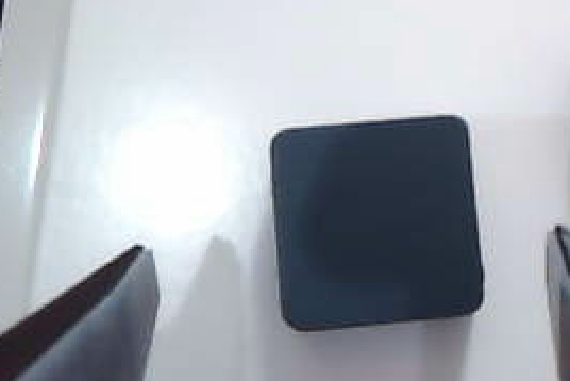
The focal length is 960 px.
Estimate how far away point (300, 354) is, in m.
0.164
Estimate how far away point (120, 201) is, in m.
0.166
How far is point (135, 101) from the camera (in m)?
0.168
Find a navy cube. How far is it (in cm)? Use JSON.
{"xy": [377, 222], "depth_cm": 15.3}
